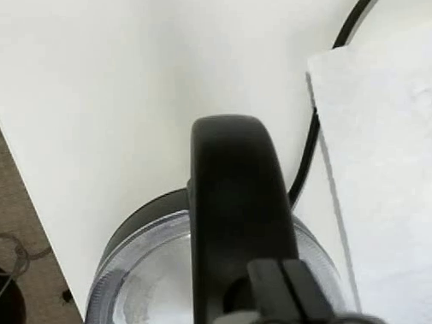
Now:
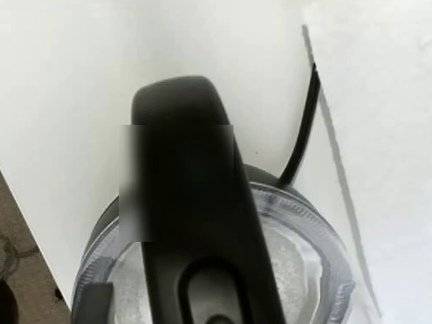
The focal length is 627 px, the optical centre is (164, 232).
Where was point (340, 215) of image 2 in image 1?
[334, 243]
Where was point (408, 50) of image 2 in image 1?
[401, 99]
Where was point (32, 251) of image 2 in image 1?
[42, 254]
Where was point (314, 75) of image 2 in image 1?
[315, 117]
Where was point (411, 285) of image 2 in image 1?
[398, 310]
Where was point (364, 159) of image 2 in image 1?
[358, 194]
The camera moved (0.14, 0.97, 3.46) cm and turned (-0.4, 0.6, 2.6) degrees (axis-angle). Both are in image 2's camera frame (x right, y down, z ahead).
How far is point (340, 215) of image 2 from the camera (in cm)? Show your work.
In image 1: (334, 243)
Lens distortion: small
Corrected for the turn = (334, 243) rotated by (0.4, -0.6, -2.6) degrees = (327, 231)
Parallax in y = 231 − 215 = 16 px
Pixels from centre = 231 − 232 = -1 px
Depth = (focal length × move down − pixels from centre × move ahead) ÷ parallax = (627 × 0.97 − (-1) × 3.46) ÷ 16 = (608.19 − (-3.46)) ÷ 16 = 611.65 ÷ 16 = 38.2 cm
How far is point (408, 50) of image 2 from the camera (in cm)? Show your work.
In image 1: (401, 99)
Lens distortion: small
Corrected for the turn = (401, 99) rotated by (0.4, -0.6, -2.6) degrees = (388, 84)
Parallax in y = 84 − 50 = 34 px
Pixels from centre = 84 − 232 = -148 px
Depth = (focal length × move down − pixels from centre × move ahead) ÷ parallax = (627 × 0.97 − (-148) × 3.46) ÷ 34 = (608.19 − (-512.08)) ÷ 34 = 1120.27 ÷ 34 = 32.9 cm
